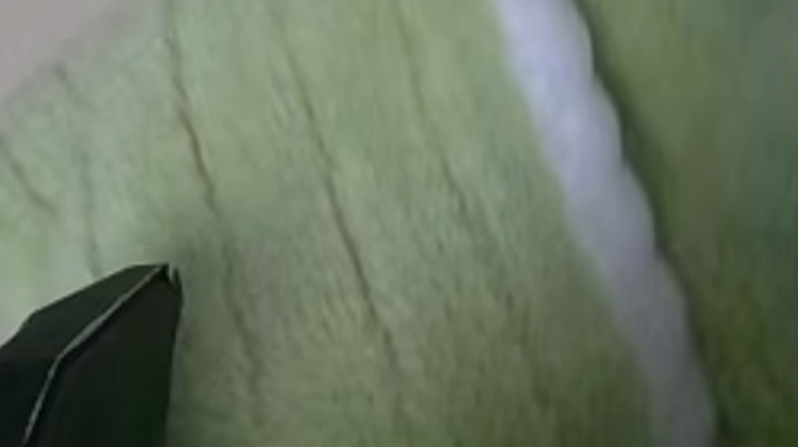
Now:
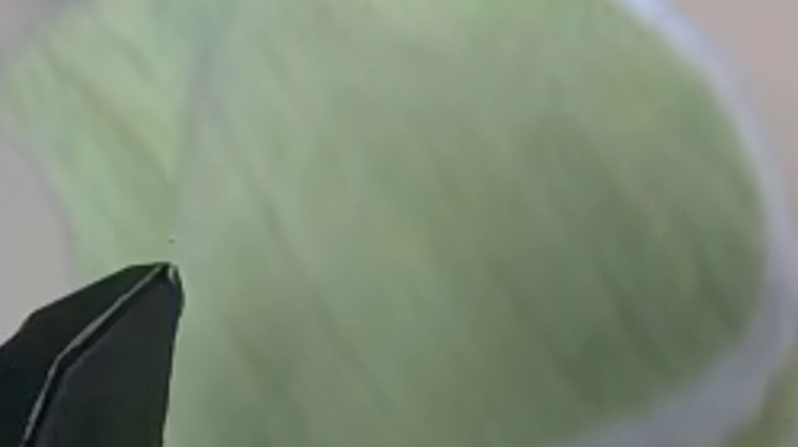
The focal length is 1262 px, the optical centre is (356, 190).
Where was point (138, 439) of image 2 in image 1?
on the gripper
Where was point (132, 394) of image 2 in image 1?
on the gripper
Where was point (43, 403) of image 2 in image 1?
on the gripper
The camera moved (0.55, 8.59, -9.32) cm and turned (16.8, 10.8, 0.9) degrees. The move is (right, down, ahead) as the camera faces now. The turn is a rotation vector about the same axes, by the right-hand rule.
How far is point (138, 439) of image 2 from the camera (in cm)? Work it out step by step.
Same point in image 1: it moves with the camera, so can't triangulate
Depth ≈ 11.2 cm
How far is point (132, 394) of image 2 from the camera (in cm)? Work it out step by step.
Same point in image 1: it moves with the camera, so can't triangulate
Depth ≈ 11.2 cm
